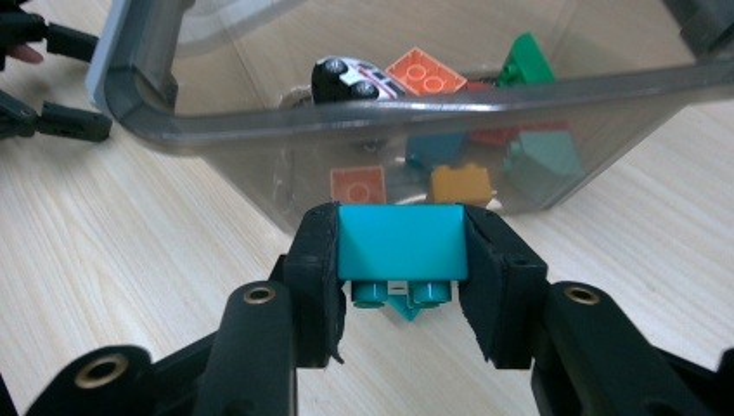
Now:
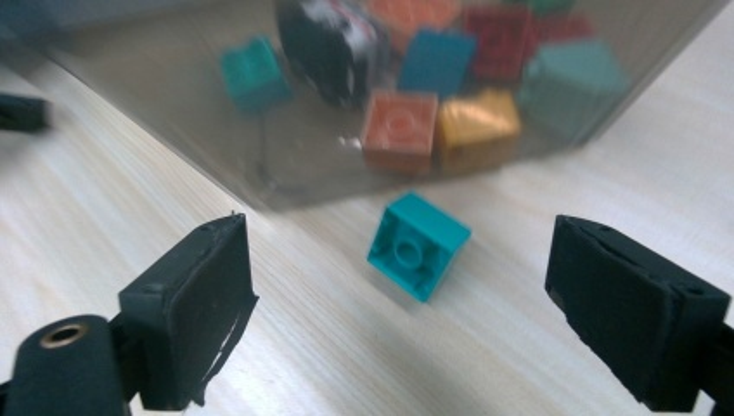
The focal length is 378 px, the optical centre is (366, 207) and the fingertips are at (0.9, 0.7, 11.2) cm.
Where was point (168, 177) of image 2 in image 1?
[210, 193]
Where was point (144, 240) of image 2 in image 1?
[189, 244]
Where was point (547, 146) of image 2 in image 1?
[521, 206]
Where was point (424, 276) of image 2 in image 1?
[412, 301]
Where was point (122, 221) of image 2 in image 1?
[170, 226]
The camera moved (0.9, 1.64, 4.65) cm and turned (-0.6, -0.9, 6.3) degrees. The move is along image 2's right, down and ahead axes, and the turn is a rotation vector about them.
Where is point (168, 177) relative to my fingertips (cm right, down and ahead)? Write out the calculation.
Match in image 1: (210, 193)
Lens distortion: small
Corrected for the turn = (210, 193) rotated by (0.6, 0.9, -6.3) degrees = (216, 206)
Shift in x = 216 - 168 = 48 px
Pixels from centre = 216 - 366 = -150 px
Depth = (focal length * move right - pixels from centre * move ahead) / shift = (378 * 0.9 - (-150) * 4.65) / 48 = (340.2 - (-697.5)) / 48 = 1037.7 / 48 = 21.6 cm
Right of the camera = (x - centre x) * depth / focal length = (168 - 366) * 21.6 / 378 = -11.3 cm
Down from the camera = (y - centre y) * depth / focal length = (177 - 207) * 21.6 / 378 = -1.7 cm
Offset = (right, down, depth) - fingertips = (-11.3, -1.7, 21.6) - (0.9, 0.7, 11.2) = (-12.2, -2.4, 10.4) cm
Between the fingers? no
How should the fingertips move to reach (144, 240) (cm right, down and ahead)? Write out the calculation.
Match in image 1: (189, 244)
Lens distortion: small
Corrected for the turn = (189, 244) rotated by (0.6, 0.9, -6.3) degrees = (201, 258)
Shift in x = 201 - 144 = 57 px
Pixels from centre = 201 - 366 = -165 px
Depth = (focal length * move right - pixels from centre * move ahead) / shift = (378 * 0.9 - (-165) * 4.65) / 57 = (340.2 - (-767.25)) / 57 = 1107.45 / 57 = 19.4 cm
Right of the camera = (x - centre x) * depth / focal length = (144 - 366) * 19.4 / 378 = -11.4 cm
Down from the camera = (y - centre y) * depth / focal length = (240 - 207) * 19.4 / 378 = 1.7 cm
Offset = (right, down, depth) - fingertips = (-11.4, 1.7, 19.4) - (0.9, 0.7, 11.2) = (-12.3, 1.0, 8.2) cm
Between the fingers? no
